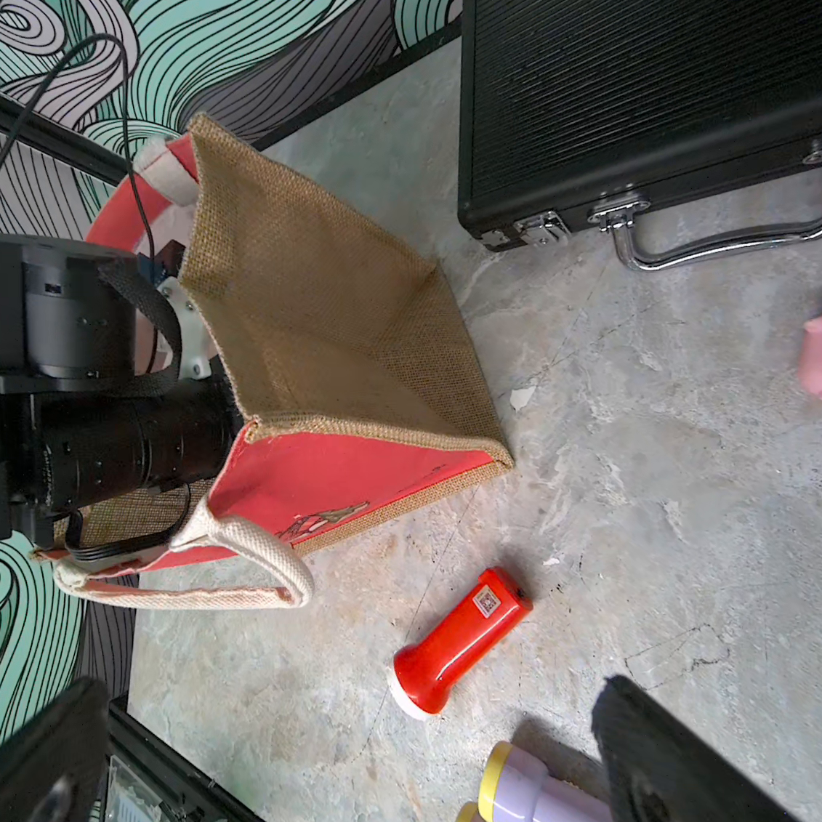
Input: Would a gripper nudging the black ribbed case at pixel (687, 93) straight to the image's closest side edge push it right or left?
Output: right
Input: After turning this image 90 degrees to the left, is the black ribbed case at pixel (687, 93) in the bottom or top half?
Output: top
